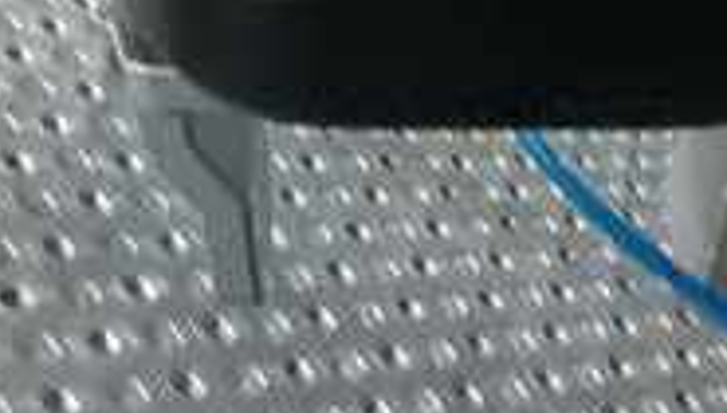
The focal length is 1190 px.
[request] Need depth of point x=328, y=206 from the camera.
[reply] 323 mm
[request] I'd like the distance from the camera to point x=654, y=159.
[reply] 427 mm
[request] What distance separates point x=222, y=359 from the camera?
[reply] 263 mm
